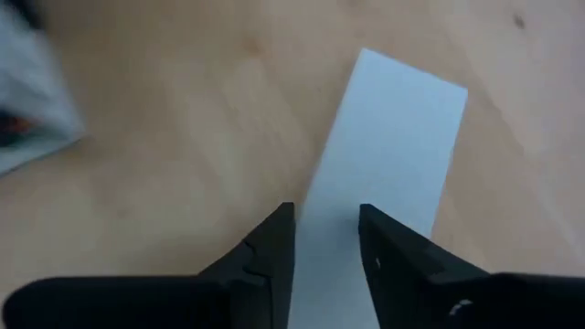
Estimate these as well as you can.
Relative to my fingers, the flat white strip at pixel 388,164 is on my right.
By my estimate, the flat white strip at pixel 388,164 is 12.7 cm from the camera.
